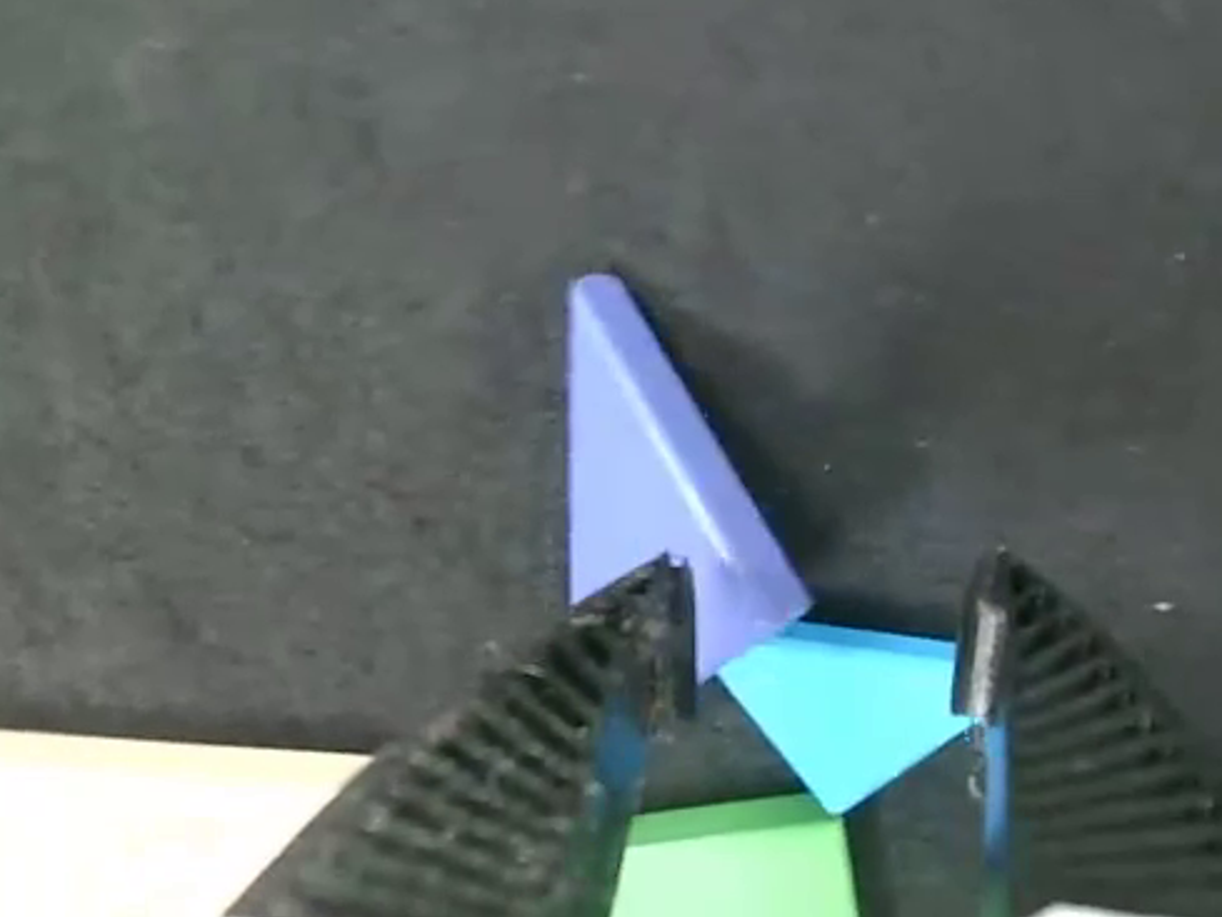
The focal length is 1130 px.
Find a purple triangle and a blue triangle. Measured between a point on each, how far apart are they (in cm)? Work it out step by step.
Purple triangle: pixel (653, 488), depth: about 14.5 cm
Blue triangle: pixel (848, 700), depth: about 15.5 cm
Difference across the image: about 3.9 cm
Depth difference = 15.5 - 14.5 = 1.0 cm
Distance = sqrt(difference across the image^2 + depth difference^2) = sqrt(3.9^2 + 1.0^2) = 4.0 cm
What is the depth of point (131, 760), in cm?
16.5
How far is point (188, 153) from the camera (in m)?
0.141
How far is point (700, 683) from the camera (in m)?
0.153
